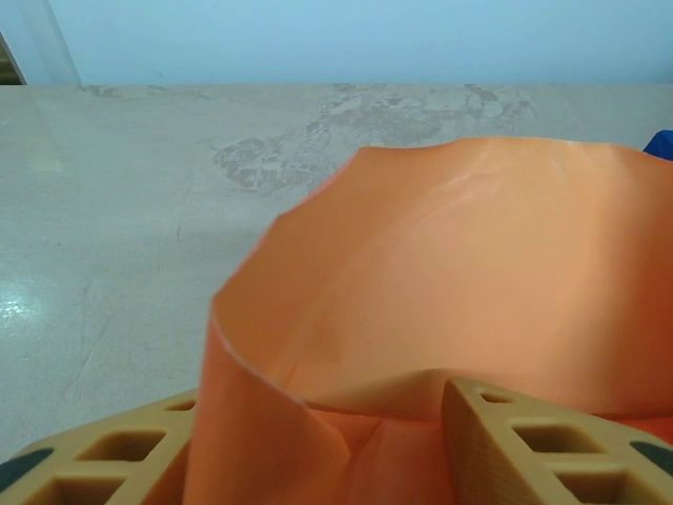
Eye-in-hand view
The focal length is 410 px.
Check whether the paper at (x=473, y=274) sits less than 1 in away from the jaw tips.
no
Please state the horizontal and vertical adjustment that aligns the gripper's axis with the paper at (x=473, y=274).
1.3 in right, 0.9 in up
